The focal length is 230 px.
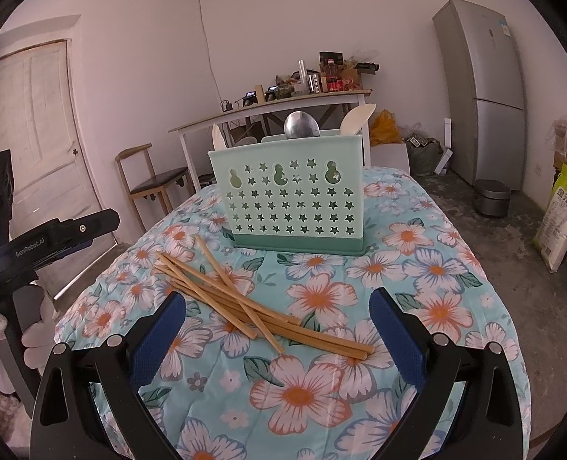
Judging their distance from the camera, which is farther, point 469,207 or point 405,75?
point 405,75

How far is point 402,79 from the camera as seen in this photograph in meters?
1.591

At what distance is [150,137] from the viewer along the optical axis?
1.591 meters

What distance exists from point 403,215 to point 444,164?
1992 millimetres

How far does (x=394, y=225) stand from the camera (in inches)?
11.30

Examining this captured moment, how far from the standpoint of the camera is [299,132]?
0.221m

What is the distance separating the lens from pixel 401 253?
0.783ft

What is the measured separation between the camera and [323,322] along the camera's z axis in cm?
18.7

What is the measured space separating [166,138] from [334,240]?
79.85 inches

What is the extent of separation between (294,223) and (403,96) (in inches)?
86.07

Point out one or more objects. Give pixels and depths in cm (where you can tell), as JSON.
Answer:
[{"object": "mint green utensil holder", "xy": [289, 196], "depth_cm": 25.9}, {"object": "floral tablecloth", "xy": [407, 274], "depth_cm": 21.2}, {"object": "grey fridge", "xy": [482, 81]}, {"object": "cluttered white side table", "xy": [271, 107], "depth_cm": 102.7}, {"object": "metal spoon", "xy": [301, 126], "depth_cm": 21.8}, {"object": "wooden chair", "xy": [148, 181], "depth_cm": 145.7}]

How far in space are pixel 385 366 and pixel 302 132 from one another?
0.738ft

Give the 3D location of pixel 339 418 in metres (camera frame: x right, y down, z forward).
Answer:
(0.038, 0.124, 0.109)

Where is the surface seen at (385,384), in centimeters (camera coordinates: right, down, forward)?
(7.4, 11.0, 12.3)

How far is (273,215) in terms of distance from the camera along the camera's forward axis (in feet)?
0.924

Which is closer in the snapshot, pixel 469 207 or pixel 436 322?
pixel 436 322

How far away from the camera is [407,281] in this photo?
205mm
